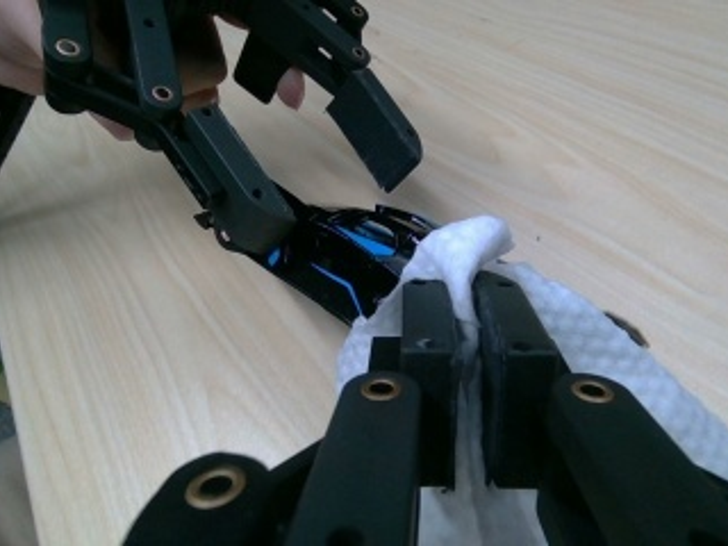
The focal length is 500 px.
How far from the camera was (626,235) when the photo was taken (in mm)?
194

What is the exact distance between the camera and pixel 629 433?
57 millimetres

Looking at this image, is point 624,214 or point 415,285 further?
point 624,214

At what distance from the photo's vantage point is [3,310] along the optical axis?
25.2 centimetres

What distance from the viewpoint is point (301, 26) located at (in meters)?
0.17

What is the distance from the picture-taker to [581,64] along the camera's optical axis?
0.28m

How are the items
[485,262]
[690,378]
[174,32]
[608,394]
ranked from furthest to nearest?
[174,32] > [690,378] > [485,262] > [608,394]

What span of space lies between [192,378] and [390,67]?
9.25 inches

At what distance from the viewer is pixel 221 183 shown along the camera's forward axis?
13.7 cm

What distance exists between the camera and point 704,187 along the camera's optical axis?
20.1 cm

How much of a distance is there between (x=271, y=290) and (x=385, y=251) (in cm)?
7.2

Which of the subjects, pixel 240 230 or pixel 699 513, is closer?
pixel 699 513

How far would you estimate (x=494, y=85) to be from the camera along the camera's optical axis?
0.29 m

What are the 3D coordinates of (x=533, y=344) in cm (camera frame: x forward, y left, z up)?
(7.4, -2.6, -1.1)

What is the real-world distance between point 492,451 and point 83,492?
16.1cm

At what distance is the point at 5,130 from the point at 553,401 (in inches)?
11.28

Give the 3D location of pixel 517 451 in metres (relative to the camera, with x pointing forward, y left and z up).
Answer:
(0.076, -0.024, -0.028)
